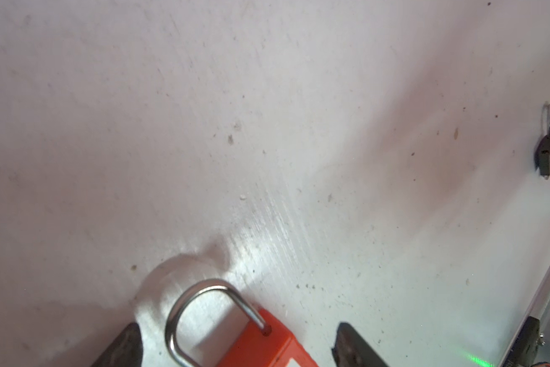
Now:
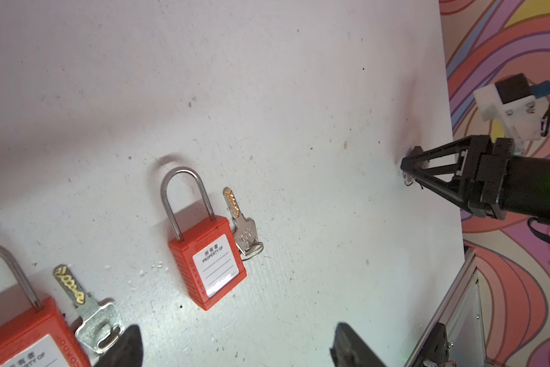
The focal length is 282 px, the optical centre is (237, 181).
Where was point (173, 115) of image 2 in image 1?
[202, 167]
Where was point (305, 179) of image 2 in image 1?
[403, 203]
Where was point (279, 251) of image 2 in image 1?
[366, 314]
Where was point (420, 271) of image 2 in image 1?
[520, 267]
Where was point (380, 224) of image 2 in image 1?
[486, 228]
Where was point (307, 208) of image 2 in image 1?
[403, 242]
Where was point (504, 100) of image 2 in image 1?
out of view
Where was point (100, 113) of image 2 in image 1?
[63, 207]
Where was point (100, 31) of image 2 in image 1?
[30, 34]
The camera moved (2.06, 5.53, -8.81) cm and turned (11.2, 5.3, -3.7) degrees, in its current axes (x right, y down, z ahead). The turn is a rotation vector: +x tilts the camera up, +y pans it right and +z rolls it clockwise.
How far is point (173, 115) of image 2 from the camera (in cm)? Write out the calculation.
Match in image 1: (202, 167)
Lens distortion: small
Corrected for the turn = (202, 167) rotated by (-11.2, -5.3, 3.7) degrees = (174, 219)
Disparity in y = 219 - 115 = 104 px
Pixels from centre = 219 - 181 = 38 px
Depth = (focal length × move down - pixels from centre × move ahead) / disparity = (282 × 5.53 - 38 × (-8.81)) / 104 = (1559.46 - (-334.78)) / 104 = 1894.24 / 104 = 18.2 cm
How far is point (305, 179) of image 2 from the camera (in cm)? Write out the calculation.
Match in image 1: (403, 203)
Lens distortion: small
Corrected for the turn = (403, 203) rotated by (-11.2, -5.3, 3.7) degrees = (372, 267)
Disparity in y = 267 - 179 = 88 px
Pixels from centre = 267 - 181 = 86 px
Depth = (focal length × move down - pixels from centre × move ahead) / disparity = (282 × 5.53 - 86 × (-8.81)) / 88 = (1559.46 - (-757.66)) / 88 = 2317.12 / 88 = 26.3 cm
